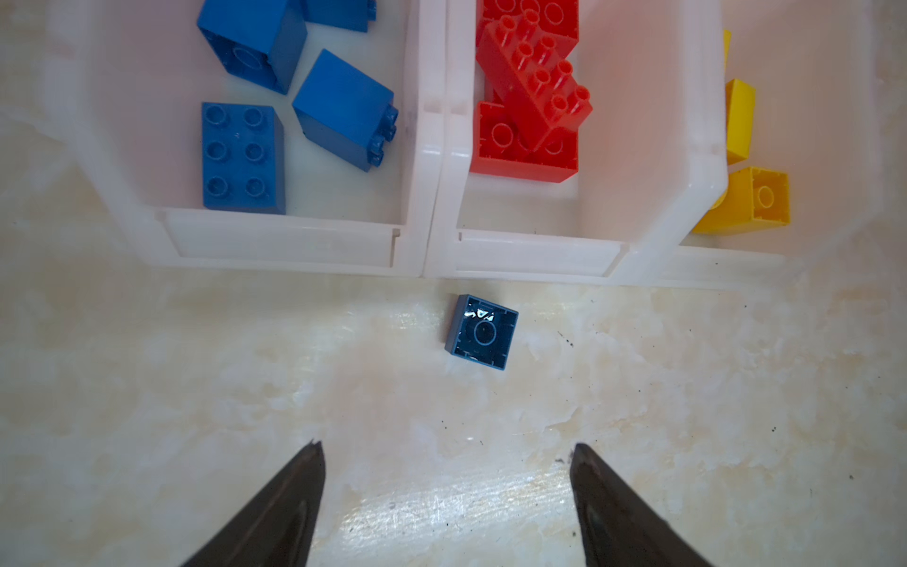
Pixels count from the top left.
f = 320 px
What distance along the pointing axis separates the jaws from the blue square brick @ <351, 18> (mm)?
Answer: 158 millimeters
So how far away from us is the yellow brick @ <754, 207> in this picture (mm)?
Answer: 200 millimeters
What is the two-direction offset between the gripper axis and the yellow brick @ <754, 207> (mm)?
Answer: Right 193 millimeters and up 35 millimeters
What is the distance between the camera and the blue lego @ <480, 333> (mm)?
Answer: 177 millimeters
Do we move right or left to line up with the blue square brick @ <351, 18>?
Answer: Left
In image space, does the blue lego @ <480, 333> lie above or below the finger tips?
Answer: Above
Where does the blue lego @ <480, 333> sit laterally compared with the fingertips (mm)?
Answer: Right 18 millimeters
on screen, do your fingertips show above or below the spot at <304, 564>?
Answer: Above
